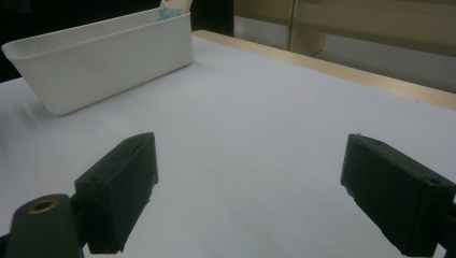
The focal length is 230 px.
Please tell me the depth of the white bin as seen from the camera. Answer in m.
0.329 m

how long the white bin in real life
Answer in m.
0.254 m

